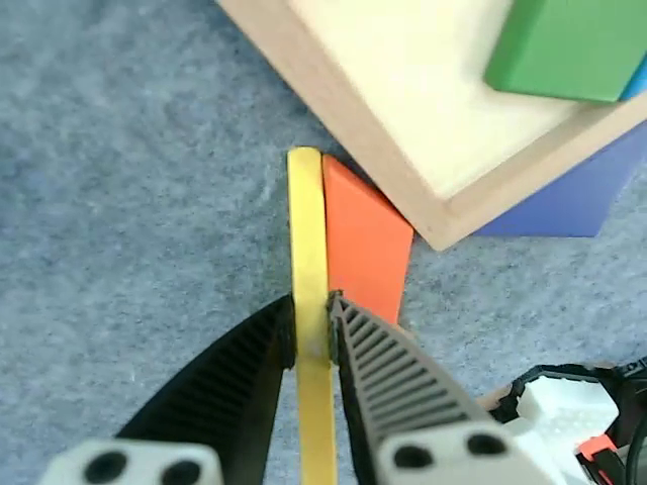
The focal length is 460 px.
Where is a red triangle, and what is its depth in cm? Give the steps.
Pixel: (369, 237)
Edge pixels: (326, 241), (412, 236)
Size in pixels = √((412 - 326)² + (241 - 236)²) = 86 px
Real size ≈ 2.6 cm
Depth = focal length · real size / size in pixels = 460 · 2.6 / 86 = 13.9 cm
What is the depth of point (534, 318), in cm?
19.3
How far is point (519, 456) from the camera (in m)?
0.072
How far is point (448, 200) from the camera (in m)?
0.134
